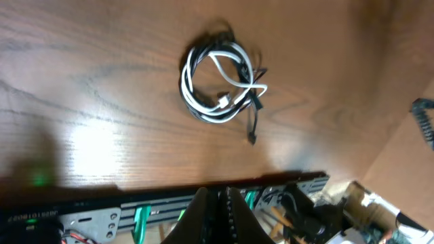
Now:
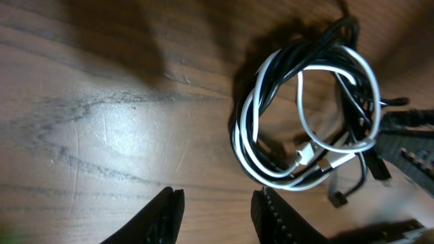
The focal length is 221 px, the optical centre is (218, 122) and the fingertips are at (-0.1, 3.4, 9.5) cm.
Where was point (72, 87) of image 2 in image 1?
[103, 59]
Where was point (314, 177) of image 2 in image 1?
[229, 113]
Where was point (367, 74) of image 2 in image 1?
[243, 58]
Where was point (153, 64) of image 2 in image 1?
[138, 51]
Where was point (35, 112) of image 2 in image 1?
[87, 71]
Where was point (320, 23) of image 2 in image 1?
[217, 33]
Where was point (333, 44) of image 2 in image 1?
[224, 42]
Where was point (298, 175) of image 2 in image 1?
[219, 111]
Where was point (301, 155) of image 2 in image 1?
[220, 102]
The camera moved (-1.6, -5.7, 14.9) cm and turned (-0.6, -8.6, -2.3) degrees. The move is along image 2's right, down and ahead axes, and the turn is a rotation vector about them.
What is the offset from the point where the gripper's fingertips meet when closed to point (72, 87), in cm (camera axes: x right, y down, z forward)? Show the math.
Match in image 1: (103, 59)
Lens distortion: small
With the camera's turn undone = (103, 59) rotated by (0.6, 8.6, 2.3) degrees = (145, 57)
Parallax in x = 145 - 72 = 73 px
Pixels from centre = 145 - 218 = -73 px
Depth = (focal length * move right - pixels from centre * move ahead) / parallax = (221 * (-1.6) - (-73) * 14.9) / 73 = (-353.6 - (-1087.7)) / 73 = 734.1 / 73 = 10.1 cm
Right of the camera = (x - centre x) * depth / focal length = (72 - 218) * 10.1 / 221 = -6.7 cm
Down from the camera = (y - centre y) * depth / focal length = (87 - 122) * 10.1 / 221 = -1.6 cm
From the fingertips = (right, down, depth) - fingertips = (-6.7, -1.6, 10.1) - (-0.1, 3.4, 9.5) = (-6.6, -5.0, 0.6) cm
Is that point where the fingertips would close? no
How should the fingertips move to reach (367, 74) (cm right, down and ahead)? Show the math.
Match in image 1: (243, 58)
Lens distortion: small
With the camera's turn undone = (243, 58) rotated by (0.6, 8.6, 2.3) degrees = (280, 55)
Parallax in x = 280 - 367 = -87 px
Pixels from centre = 280 - 218 = 62 px
Depth = (focal length * move right - pixels from centre * move ahead) / parallax = (221 * (-1.6) - 62 * 14.9) / (-87) = (-353.6 - 923.8) / (-87) = -1277.4 / (-87) = 14.7 cm
Right of the camera = (x - centre x) * depth / focal length = (367 - 218) * 14.7 / 221 = 9.9 cm
Down from the camera = (y - centre y) * depth / focal length = (74 - 122) * 14.7 / 221 = -3.2 cm
From the fingertips = (right, down, depth) - fingertips = (9.9, -3.2, 14.7) - (-0.1, 3.4, 9.5) = (10.0, -6.6, 5.2) cm
Is that point where the fingertips would close? no
